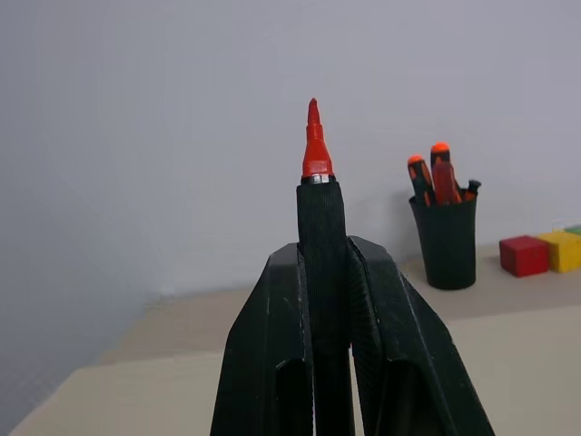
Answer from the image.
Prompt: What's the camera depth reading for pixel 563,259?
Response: 0.455 m.

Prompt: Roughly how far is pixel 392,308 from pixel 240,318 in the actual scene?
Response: 0.029 m.

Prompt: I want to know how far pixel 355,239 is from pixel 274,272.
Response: 0.027 m.

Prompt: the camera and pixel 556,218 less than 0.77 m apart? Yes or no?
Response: Yes.

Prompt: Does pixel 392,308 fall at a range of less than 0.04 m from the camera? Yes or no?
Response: No.

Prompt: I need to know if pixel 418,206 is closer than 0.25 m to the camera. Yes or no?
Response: No.

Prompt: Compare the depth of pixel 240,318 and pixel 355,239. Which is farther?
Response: Pixel 355,239.

